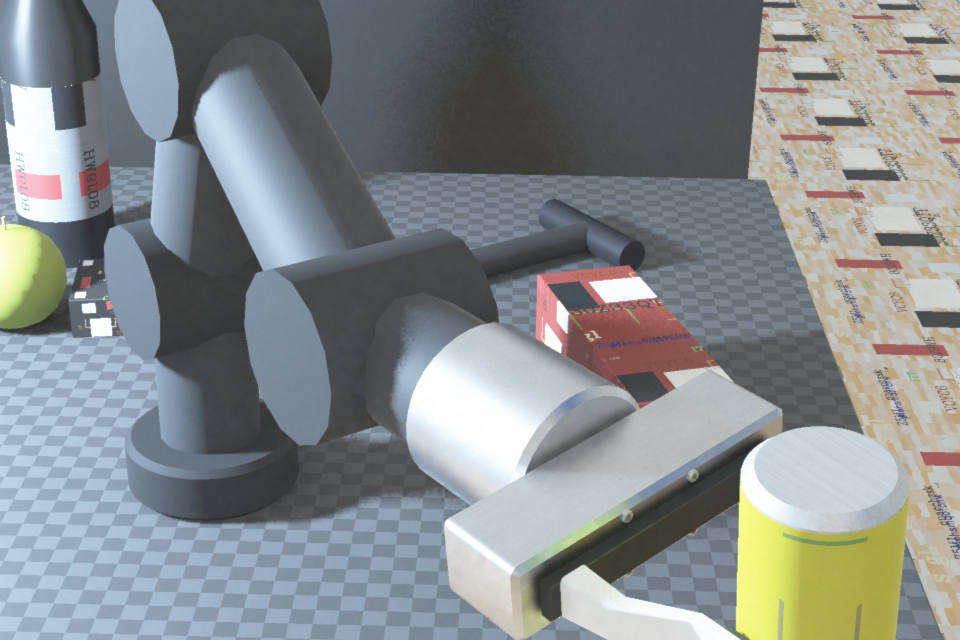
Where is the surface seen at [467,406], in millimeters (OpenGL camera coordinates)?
(-5, -34, -623)

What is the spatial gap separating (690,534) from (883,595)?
11.0 cm

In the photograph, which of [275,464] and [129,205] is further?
[129,205]

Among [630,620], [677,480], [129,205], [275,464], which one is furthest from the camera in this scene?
[129,205]

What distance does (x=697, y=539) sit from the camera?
94.2cm

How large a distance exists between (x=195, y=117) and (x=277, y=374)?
16.2 cm

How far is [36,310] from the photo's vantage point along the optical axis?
3.808 ft

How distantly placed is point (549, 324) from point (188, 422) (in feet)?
0.890

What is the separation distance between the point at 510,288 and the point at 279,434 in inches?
13.09

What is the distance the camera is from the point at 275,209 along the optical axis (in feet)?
2.411

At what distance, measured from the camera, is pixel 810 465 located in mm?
512

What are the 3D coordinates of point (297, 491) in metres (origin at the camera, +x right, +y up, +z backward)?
(-0.112, -0.105, -0.985)

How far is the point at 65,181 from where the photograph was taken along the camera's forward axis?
1256 mm

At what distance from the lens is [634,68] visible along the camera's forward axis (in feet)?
5.344

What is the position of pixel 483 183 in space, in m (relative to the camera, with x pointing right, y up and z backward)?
(0.003, 0.125, -1.470)

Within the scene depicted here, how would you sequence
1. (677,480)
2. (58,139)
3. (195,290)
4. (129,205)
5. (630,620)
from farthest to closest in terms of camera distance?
(129,205) > (58,139) > (195,290) > (677,480) > (630,620)

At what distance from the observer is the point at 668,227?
4.524 feet

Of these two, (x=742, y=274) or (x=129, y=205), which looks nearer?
(x=742, y=274)

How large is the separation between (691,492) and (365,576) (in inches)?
13.69

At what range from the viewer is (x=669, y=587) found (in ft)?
2.944

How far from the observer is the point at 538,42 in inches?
63.76

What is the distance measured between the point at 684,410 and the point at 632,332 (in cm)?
40.4
